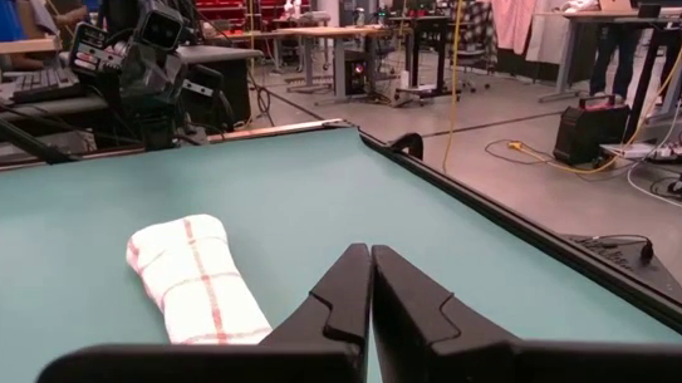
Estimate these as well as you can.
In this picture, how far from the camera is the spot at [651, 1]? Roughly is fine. 229 cm.
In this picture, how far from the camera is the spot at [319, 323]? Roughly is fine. 6 cm.
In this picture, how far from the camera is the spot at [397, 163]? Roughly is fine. 71 cm.
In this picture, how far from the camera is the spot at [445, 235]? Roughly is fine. 49 cm.
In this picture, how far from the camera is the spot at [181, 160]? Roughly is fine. 71 cm.
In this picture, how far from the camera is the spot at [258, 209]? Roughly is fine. 54 cm.
